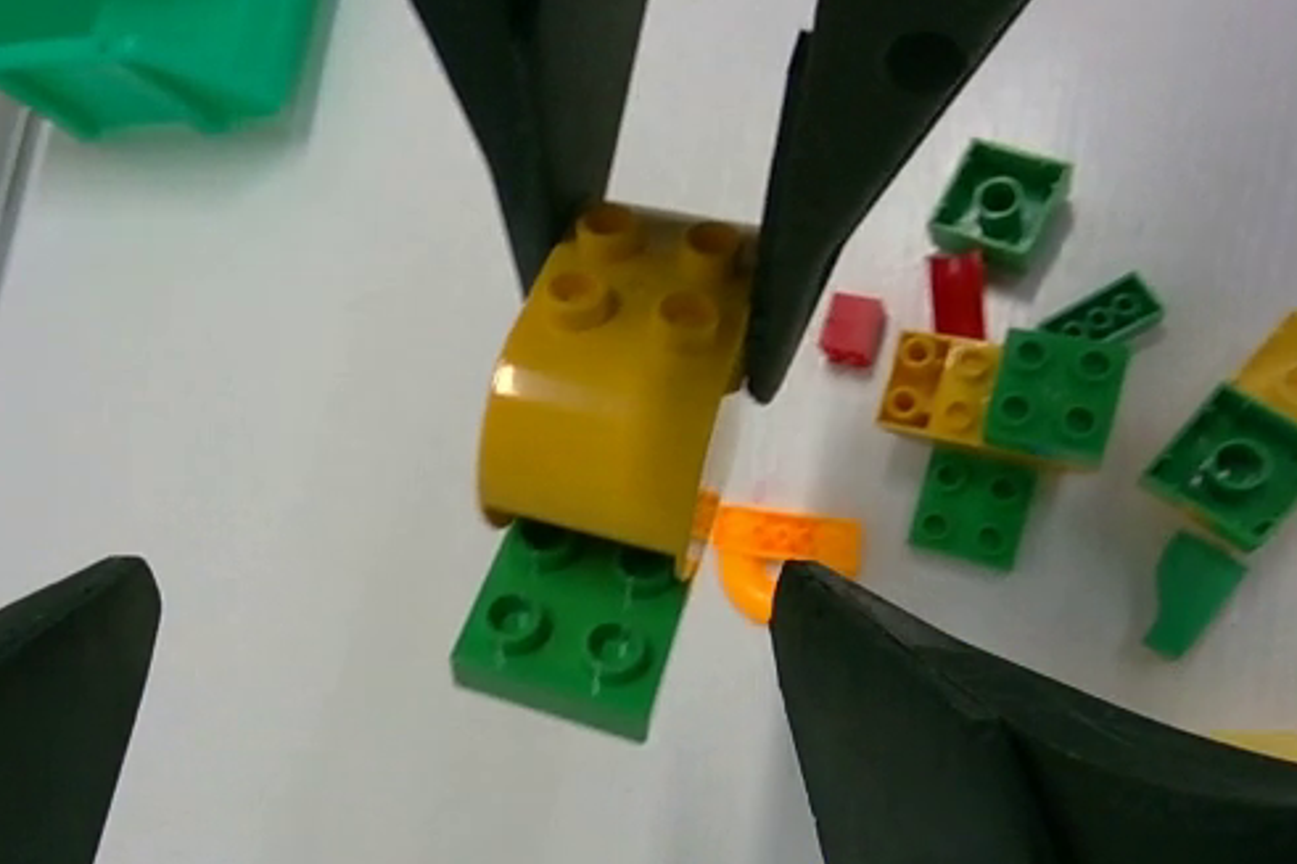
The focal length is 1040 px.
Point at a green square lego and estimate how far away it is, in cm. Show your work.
Pixel: (571, 627)
Opposite edges: (479, 598), (666, 653)
Span in the image = √((666 − 479)² + (653 − 598)²) = 195 px
True span ≈ 3.0 cm
Depth = focal length × true span ÷ span in the image = 1040 × 3.0 ÷ 195 = 16.0 cm
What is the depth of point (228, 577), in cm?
45.5
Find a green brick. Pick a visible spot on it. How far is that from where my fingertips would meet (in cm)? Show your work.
Where the fingertips would meet: pixel (457, 582), depth ≈ 14.9 cm
Green brick: pixel (1052, 413), depth ≈ 27.6 cm
Ahead = object depth − fingertip depth = 27.6 − 14.9 = 12.7 cm
Right of the fingertips ≈ 15.5 cm
Down from the fingertips ≈ -3.1 cm
Total distance = √(ahead² + right² + down²) = √(12.7² + 15.5² + (-3.1)²) = 20.3 cm
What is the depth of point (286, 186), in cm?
48.5
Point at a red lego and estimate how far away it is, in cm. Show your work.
Pixel: (851, 334)
Opposite edges: (845, 366), (862, 297)
Span in the image = √((862 − 845)² + (366 − 297)²) = 71 px
True span ≈ 2.3 cm
Depth = focal length × true span ÷ span in the image = 1040 × 2.3 ÷ 71 = 33.7 cm
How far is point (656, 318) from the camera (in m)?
0.142
